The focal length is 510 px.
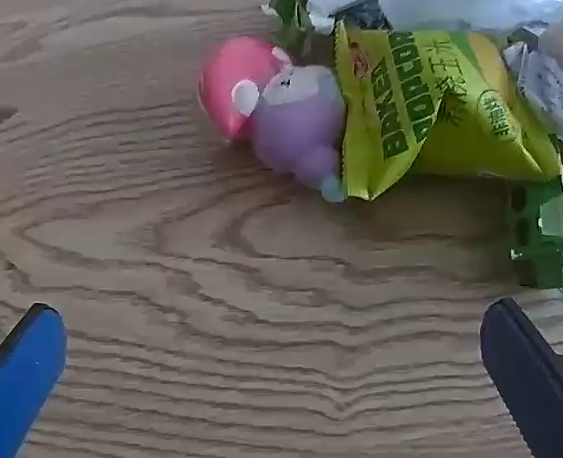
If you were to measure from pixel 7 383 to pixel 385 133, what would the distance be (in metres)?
0.15

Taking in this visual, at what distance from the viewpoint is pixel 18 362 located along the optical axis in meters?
0.09

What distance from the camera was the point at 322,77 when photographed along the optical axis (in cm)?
19.8

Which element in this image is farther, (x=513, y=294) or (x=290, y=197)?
(x=290, y=197)

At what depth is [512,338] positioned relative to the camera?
9.0 cm

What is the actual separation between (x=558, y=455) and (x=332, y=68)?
0.18 meters

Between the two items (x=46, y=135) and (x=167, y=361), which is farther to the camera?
(x=46, y=135)

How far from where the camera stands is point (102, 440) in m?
0.17

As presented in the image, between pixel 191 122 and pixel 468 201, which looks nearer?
pixel 468 201

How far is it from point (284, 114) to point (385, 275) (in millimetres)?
73

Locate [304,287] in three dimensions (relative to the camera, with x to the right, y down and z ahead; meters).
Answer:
(0.009, 0.022, 0.194)

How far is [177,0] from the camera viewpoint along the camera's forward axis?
0.29 meters

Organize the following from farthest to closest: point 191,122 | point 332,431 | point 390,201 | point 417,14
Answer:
point 191,122, point 390,201, point 417,14, point 332,431

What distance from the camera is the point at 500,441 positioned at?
0.524 ft

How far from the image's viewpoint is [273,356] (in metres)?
0.18

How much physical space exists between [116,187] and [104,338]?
0.230 feet

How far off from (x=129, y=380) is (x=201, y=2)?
220mm

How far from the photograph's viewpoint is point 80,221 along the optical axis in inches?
8.38

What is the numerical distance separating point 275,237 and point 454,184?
8.1cm

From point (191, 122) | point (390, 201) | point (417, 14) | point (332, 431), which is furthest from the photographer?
point (191, 122)

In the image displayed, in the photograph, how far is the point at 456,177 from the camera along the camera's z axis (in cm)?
21.4

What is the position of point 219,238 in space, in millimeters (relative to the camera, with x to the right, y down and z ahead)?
(-25, 4, 206)

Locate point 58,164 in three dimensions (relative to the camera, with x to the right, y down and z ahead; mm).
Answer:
(-108, -29, 229)
